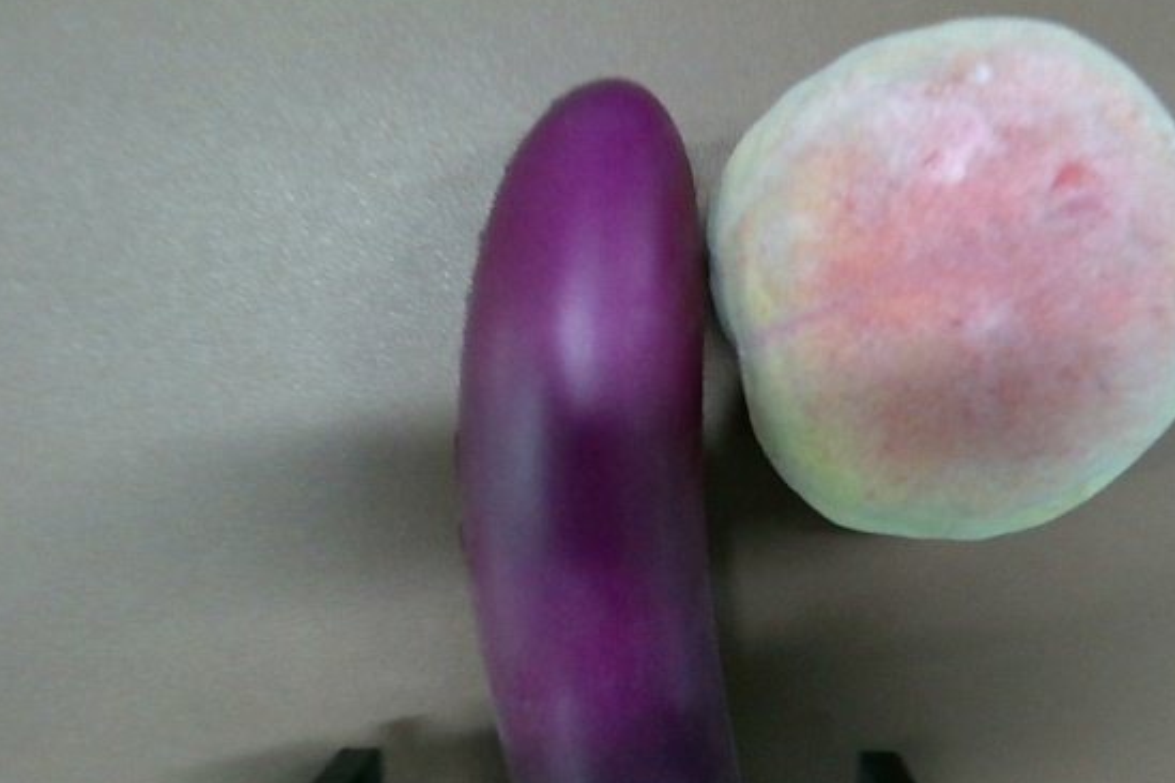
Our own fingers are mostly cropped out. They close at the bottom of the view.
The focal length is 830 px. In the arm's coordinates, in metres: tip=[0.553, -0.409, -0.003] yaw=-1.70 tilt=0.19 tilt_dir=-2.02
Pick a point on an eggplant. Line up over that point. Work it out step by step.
Eggplant: at (604, 580)
Going straight down, the gripper lands at: (622, 771)
Gap right in the picture: about -0.005 m
Gap up in the picture: about 0.050 m
Picture right, in the arm's axes = (cos(yaw), sin(yaw)) = (cos(-1.70), sin(-1.70)) = (-0.129, -0.992)
Picture up, in the arm's axes = (-sin(yaw), cos(yaw)) = (0.992, -0.129)
Move = gap right * picture right + gap up * picture up = -0.005 * (-0.129, -0.992) + 0.050 * (0.992, -0.129) = (0.050, -0.001) m
New position = tip + move = (0.553, -0.409) + (0.050, -0.001) = (0.603, -0.410) m
Distance to move = sqrt(0.050^2 + (-0.001)^2) = 0.050 m
Already lined up (within 0.02 m)? 0.050 >= 0.02, so no
